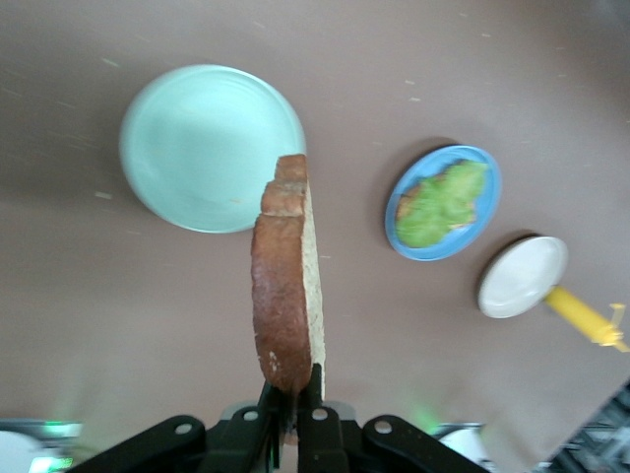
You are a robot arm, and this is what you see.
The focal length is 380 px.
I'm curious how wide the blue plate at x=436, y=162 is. approximately 20.1 cm
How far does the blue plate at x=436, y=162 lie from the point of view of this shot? approximately 56.6 cm
